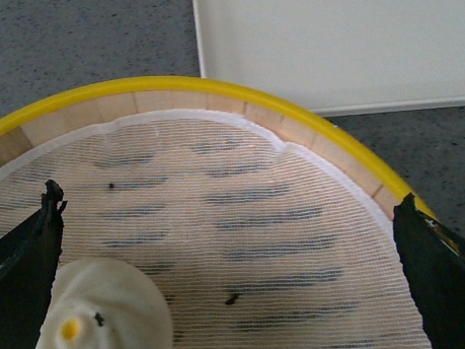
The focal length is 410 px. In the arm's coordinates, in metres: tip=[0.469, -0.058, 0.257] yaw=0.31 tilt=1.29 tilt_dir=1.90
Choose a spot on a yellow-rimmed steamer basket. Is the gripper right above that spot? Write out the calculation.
Yellow-rimmed steamer basket: at (252, 208)
Spot straight below the gripper: (219, 324)
Error right in the image ≈ 0.018 m
Error up in the image ≈ 0.049 m
Image right, in the arm's axes = (cos(yaw), sin(yaw)) = (cos(0.31), sin(0.31)) = (0.952, 0.305)
Image up, in the arm's axes = (-sin(yaw), cos(yaw)) = (-0.305, 0.952)
Move = error right × image right + error up × image up = 0.018 × (0.952, 0.305) + 0.049 × (-0.305, 0.952) = (0.002, 0.052) m
Target = tip + move = (0.469, -0.058) + (0.002, 0.052) = (0.471, -0.006) m
Distance to move = √(0.002² + 0.052²) = 0.052 m
Lined up (within 0.02 m)? 0.052 ≥ 0.02, so no
